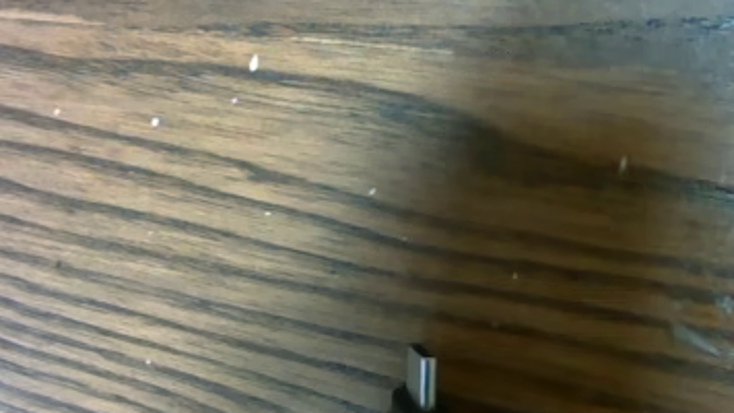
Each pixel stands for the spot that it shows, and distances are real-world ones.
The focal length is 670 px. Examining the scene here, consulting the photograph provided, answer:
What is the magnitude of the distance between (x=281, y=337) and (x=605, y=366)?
48 mm

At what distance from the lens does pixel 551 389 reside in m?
0.089

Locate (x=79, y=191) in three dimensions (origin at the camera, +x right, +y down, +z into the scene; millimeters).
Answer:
(-47, -2, 116)

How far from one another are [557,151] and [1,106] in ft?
0.304

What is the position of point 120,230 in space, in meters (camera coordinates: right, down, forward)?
(-0.039, 0.004, 0.113)

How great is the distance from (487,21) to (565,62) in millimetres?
12

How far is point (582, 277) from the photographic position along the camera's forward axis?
8.7cm

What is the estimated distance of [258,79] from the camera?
103mm

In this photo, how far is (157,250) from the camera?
0.363 feet

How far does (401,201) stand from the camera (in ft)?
0.314

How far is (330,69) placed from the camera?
0.323 feet

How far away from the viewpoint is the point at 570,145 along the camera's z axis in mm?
87

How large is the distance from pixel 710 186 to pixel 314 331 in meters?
0.059

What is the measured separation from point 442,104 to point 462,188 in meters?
0.012

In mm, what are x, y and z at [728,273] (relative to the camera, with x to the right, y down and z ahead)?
(46, 8, 80)

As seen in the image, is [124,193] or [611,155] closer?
[611,155]

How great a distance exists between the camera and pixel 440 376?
9.5 cm

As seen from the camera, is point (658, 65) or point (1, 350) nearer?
point (658, 65)

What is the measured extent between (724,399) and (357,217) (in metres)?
0.056

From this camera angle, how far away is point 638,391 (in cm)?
8.5

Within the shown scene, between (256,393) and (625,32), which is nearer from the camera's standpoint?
(625,32)
